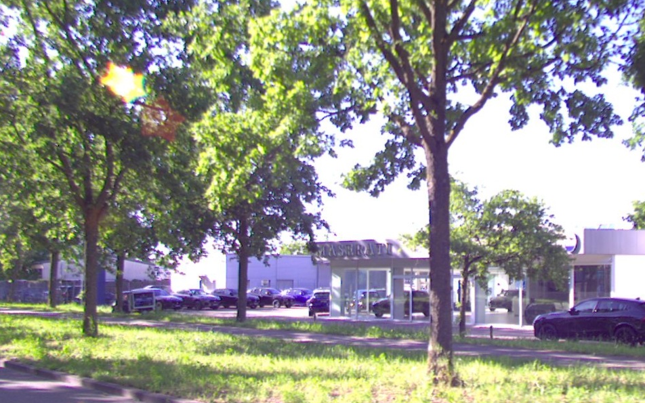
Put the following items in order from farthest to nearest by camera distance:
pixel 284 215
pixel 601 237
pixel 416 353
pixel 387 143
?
pixel 601 237 > pixel 284 215 > pixel 416 353 > pixel 387 143

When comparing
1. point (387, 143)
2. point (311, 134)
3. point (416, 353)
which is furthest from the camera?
point (416, 353)

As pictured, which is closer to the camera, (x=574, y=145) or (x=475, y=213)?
(x=574, y=145)

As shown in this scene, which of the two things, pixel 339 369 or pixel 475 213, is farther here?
pixel 475 213

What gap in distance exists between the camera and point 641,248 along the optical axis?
28.4 metres

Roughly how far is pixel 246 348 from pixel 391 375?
6469 mm

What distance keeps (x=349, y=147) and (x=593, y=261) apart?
22.5 metres

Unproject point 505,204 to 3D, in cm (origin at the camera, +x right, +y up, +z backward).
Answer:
(494, -6, -1777)

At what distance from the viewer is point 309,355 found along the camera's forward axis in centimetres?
1329

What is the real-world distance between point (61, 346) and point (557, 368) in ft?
35.7

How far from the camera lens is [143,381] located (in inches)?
424

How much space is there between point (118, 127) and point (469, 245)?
883 cm

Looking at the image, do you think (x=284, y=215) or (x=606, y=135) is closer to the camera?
(x=606, y=135)

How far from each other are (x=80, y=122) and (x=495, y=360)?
1016 centimetres

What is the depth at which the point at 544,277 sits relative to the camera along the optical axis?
1868 cm

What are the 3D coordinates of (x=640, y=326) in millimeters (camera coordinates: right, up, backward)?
(9954, -3751, -19748)

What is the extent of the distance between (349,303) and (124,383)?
3171 centimetres

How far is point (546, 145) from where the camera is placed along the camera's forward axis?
477 inches

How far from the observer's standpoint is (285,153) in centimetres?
1106

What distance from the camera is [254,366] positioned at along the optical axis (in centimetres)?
1198

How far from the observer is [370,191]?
1266 cm

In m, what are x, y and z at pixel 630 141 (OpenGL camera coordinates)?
(6.68, 1.32, -14.06)

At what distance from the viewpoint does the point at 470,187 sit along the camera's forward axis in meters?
18.2
